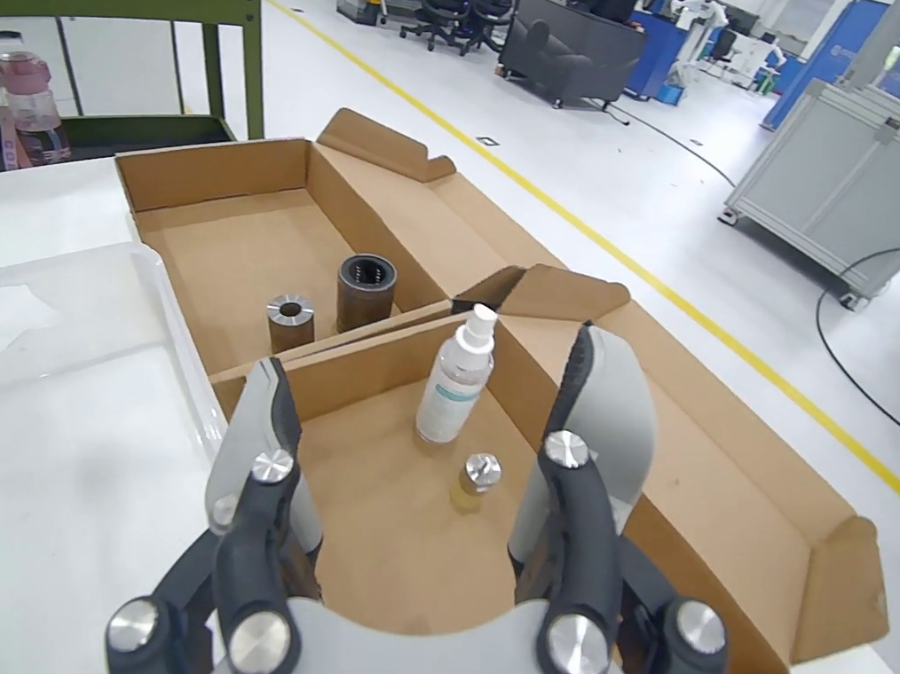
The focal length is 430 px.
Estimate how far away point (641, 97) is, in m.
4.155
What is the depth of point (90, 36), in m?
1.446
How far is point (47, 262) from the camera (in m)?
0.274
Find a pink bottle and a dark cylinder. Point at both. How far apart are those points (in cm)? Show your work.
Pink bottle: at (28, 99), depth ≈ 66.1 cm
Dark cylinder: at (356, 311), depth ≈ 37.5 cm
Offset in the image plane ≈ 72.7 cm
Depth offset = 66.1 − 37.5 = 28.6 cm
Distance = √(offset in the image plane² + depth offset²) = √(72.7² + 28.6²) = 78.1 cm
